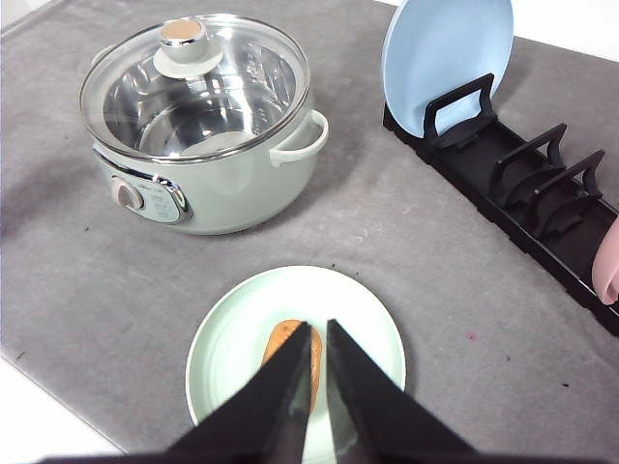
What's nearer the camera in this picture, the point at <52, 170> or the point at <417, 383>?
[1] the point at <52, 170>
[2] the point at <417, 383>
[2]
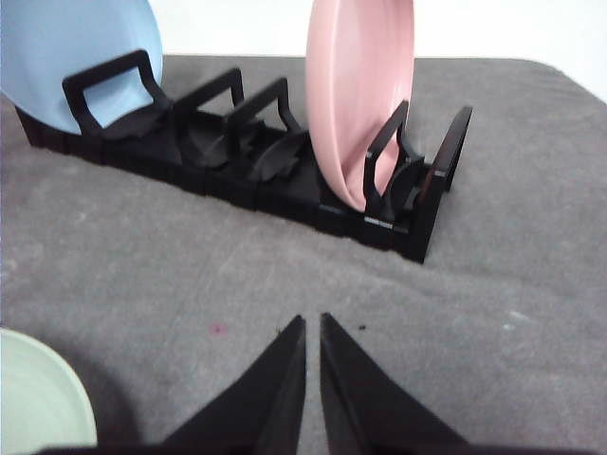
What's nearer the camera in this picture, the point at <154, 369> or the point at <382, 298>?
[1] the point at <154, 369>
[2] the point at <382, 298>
[1]
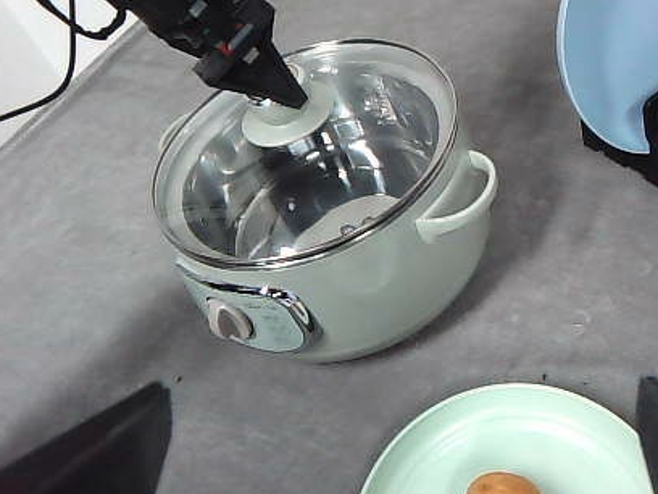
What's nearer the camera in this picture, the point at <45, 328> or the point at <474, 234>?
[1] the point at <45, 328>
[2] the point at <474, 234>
[2]
